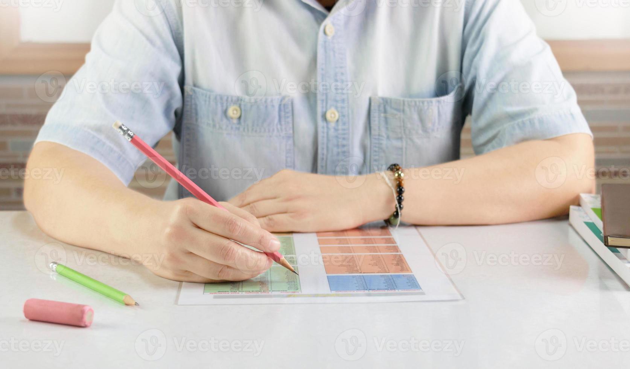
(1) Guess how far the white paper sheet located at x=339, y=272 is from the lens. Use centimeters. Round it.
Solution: Roughly 67 centimeters.
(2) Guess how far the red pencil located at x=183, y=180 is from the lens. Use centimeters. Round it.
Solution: Roughly 65 centimeters.
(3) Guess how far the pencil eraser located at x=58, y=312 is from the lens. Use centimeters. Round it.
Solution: Roughly 58 centimeters.
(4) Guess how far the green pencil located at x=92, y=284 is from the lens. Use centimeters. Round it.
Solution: Roughly 63 centimeters.
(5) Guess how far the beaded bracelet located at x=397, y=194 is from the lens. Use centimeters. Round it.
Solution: Roughly 79 centimeters.
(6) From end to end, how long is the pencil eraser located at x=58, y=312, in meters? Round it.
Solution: It's 0.05 meters long.
